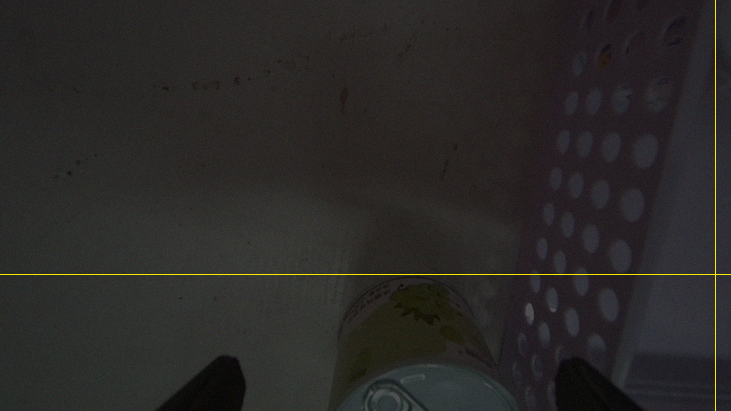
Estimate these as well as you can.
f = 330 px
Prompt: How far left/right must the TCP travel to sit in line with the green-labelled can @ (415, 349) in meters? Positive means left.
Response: -0.006

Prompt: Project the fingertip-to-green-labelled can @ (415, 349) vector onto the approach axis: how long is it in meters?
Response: 0.018

